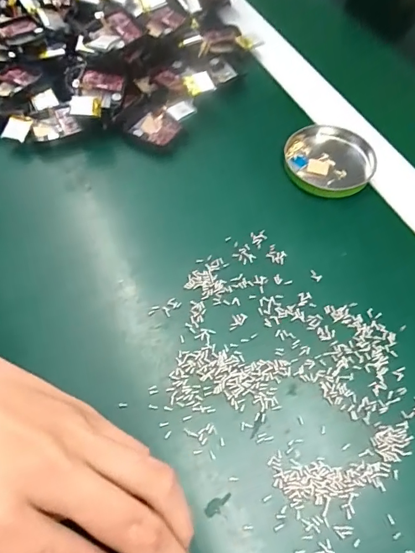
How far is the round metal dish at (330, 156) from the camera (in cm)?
32.6
